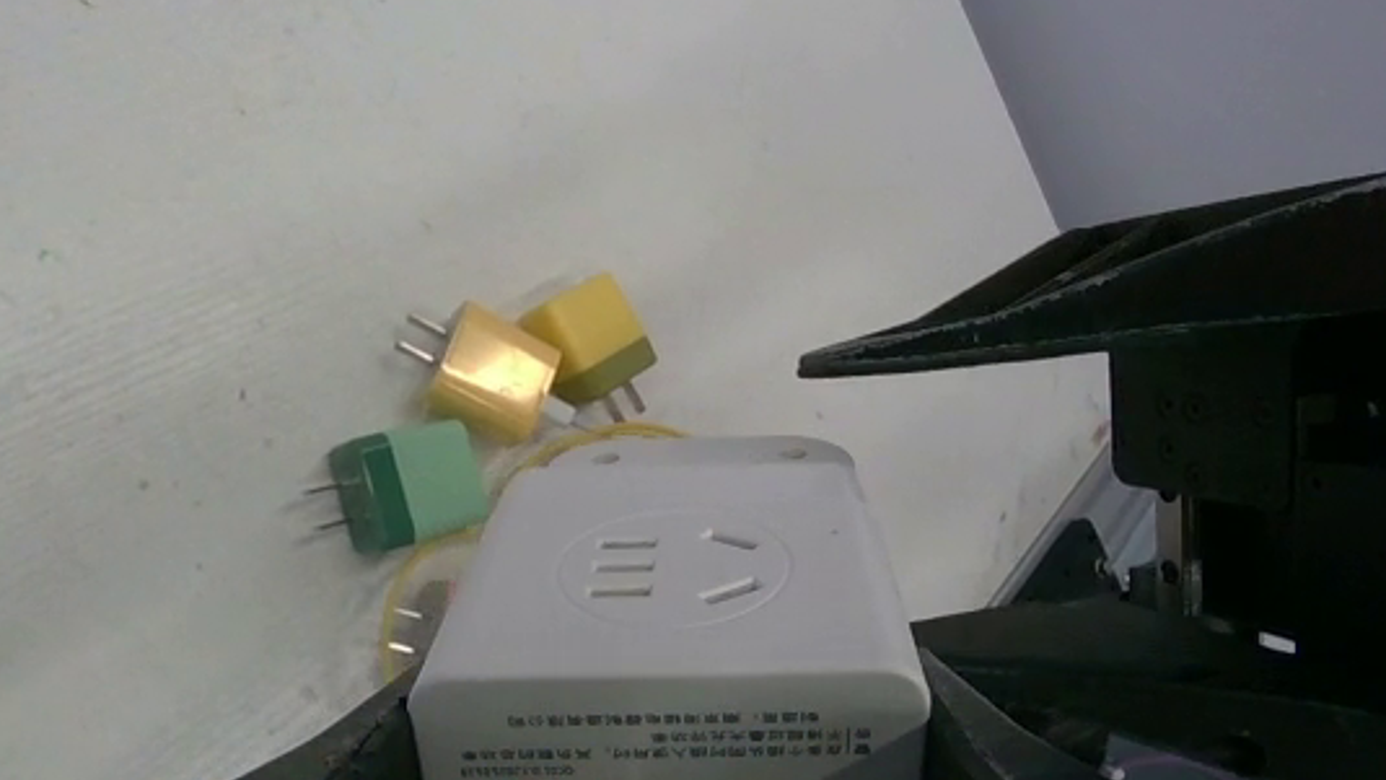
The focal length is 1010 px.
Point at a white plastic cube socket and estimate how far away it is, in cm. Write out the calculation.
Pixel: (677, 646)
Opposite edges: (418, 738), (924, 728)
Span in pixels = sqrt((924 - 418)^2 + (738 - 728)^2) = 506 px
Actual span: about 5.7 cm
Depth = focal length * actual span / span in pixels = 1010 * 5.7 / 506 = 11.4 cm
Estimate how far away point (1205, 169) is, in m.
0.71
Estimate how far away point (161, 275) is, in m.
0.34
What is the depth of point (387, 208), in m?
0.39
